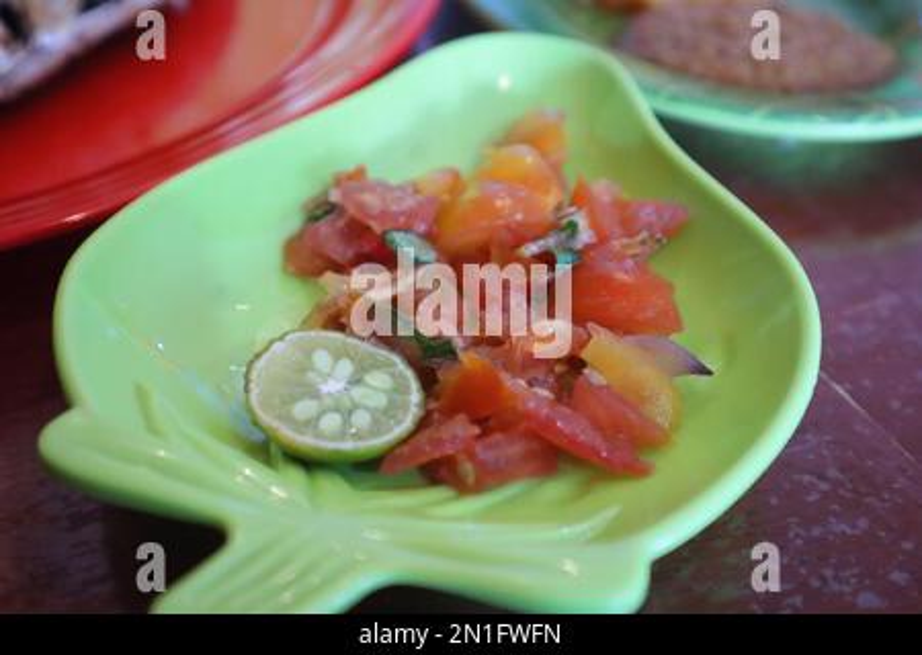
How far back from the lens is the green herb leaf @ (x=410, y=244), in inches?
~13.4 inches.
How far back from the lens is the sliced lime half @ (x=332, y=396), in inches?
~12.0 inches.
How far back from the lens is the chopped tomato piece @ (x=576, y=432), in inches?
~11.8 inches.
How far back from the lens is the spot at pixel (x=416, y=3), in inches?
~17.0 inches.
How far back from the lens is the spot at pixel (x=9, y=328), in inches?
~13.7 inches.
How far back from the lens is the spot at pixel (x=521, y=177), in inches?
~14.3 inches.
